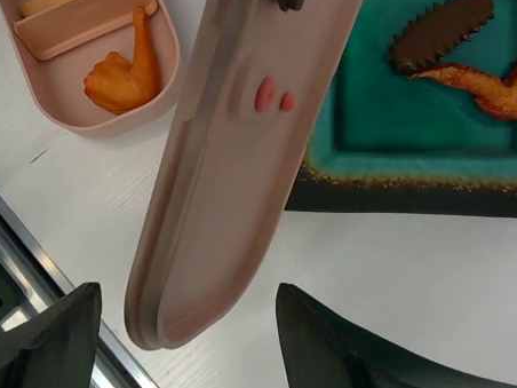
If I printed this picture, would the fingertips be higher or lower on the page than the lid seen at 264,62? Lower.
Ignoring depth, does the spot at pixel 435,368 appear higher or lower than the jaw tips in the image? Lower.
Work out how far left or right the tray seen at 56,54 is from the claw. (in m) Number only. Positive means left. +0.095
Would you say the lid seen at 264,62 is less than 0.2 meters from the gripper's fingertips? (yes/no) Yes.
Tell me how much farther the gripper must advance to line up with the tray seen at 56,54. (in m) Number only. 0.227
